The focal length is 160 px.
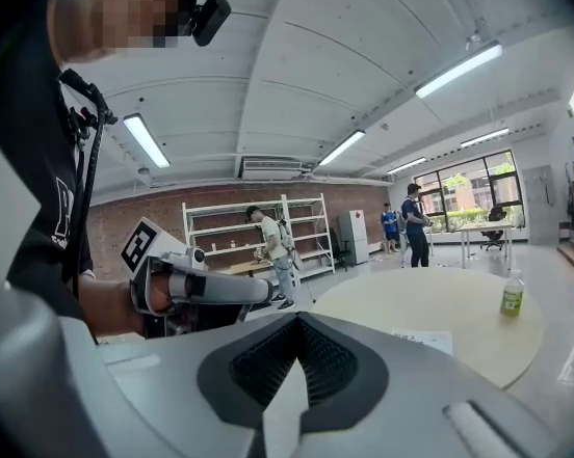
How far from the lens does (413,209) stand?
2173 millimetres

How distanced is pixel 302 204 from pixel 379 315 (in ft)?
11.508

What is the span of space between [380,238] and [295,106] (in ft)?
15.996

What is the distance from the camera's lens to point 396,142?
2928 mm

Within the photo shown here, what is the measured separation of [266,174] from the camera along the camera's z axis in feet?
11.511

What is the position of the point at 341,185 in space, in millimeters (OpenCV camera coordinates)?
(1687, -1383, 4654)

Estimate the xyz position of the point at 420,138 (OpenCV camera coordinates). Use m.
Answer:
(3.022, -2.160, 2.632)

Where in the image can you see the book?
(425, 341)

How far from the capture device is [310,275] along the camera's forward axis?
3754 millimetres

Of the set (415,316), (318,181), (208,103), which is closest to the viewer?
(415,316)

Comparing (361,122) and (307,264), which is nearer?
(361,122)

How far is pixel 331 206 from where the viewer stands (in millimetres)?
4431

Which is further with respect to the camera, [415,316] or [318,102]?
[318,102]

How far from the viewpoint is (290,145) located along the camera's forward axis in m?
2.971

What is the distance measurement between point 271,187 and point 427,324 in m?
3.935

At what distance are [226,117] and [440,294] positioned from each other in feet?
9.349

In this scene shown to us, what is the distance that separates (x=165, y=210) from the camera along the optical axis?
3.085 metres

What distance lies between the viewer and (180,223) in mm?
3169
